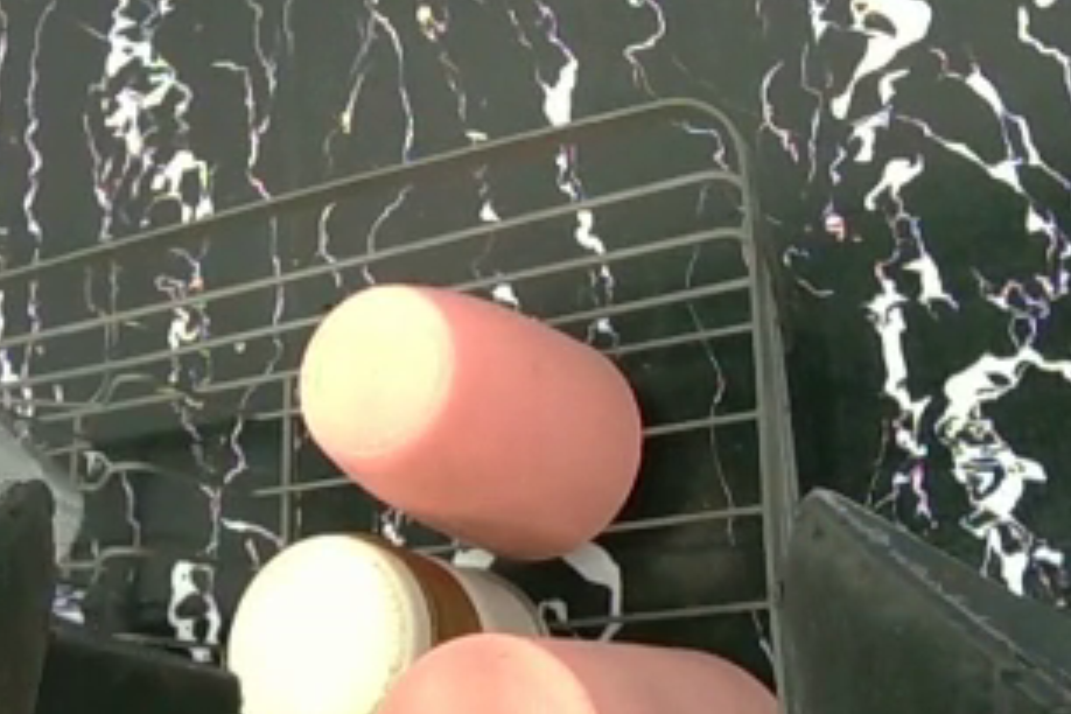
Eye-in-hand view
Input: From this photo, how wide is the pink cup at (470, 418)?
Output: 6.5 centimetres
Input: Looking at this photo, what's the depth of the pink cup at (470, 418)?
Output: 37.6 centimetres
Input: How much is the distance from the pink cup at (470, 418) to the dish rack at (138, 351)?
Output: 27.2 centimetres
